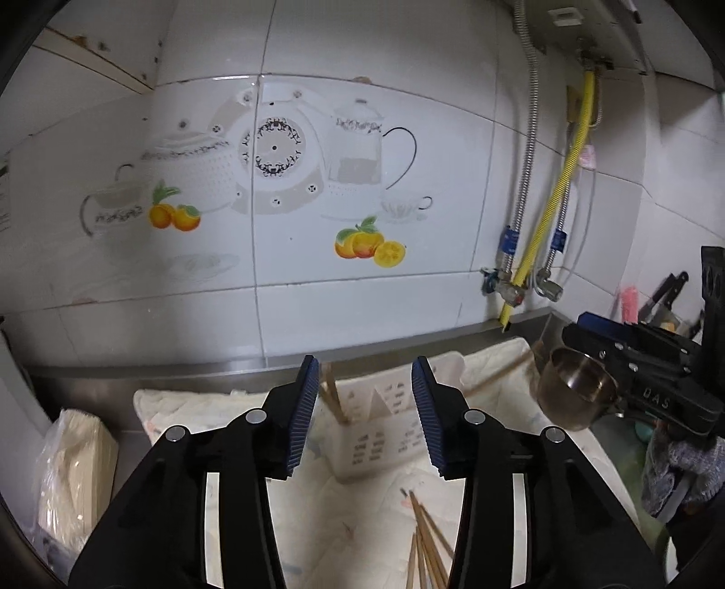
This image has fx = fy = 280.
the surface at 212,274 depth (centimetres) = 29.6
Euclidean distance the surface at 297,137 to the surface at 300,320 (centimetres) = 23.1
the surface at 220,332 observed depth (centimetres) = 33.1
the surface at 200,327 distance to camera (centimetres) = 31.7
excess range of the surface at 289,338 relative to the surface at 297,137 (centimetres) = 11.0
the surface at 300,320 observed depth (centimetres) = 36.8
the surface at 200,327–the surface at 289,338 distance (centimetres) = 12.6
